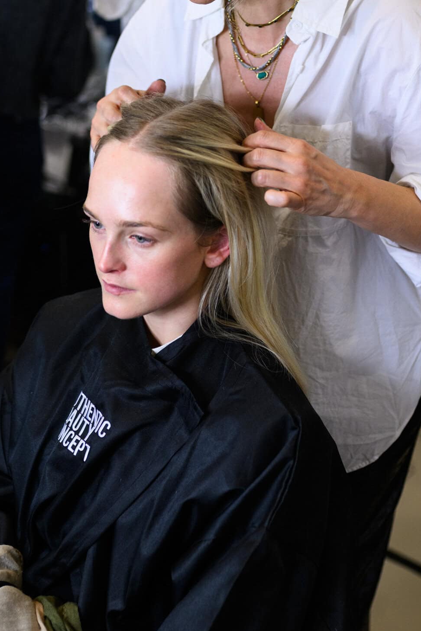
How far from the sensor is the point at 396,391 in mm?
1242

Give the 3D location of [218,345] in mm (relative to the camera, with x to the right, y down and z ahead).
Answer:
(10, 37, 1140)

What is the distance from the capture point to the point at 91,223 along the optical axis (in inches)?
44.8

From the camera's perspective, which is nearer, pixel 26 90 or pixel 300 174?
pixel 300 174

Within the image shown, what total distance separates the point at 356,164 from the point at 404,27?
0.62 feet

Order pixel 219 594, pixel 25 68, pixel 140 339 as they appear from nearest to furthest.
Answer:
1. pixel 219 594
2. pixel 140 339
3. pixel 25 68

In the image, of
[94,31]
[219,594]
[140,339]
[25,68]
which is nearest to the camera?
[219,594]

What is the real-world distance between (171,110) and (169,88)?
7.5 inches

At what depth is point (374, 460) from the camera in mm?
1252

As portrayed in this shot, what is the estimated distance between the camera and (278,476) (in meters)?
1.01

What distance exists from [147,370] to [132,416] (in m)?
0.06

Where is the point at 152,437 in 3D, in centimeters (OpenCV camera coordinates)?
(-7, 15, 110)

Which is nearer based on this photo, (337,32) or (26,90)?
(337,32)

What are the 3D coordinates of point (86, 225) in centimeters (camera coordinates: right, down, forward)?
(-32, -23, 229)

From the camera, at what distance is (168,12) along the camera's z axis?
1.25 m

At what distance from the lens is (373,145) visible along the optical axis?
1.18m

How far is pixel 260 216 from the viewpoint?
113 cm

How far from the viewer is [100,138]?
3.75 ft

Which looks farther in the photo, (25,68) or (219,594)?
(25,68)

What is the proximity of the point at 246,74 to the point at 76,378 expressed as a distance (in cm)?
47

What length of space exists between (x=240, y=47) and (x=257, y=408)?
499 millimetres

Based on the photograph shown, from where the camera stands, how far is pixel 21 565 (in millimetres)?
1135

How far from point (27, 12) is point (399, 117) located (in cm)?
139
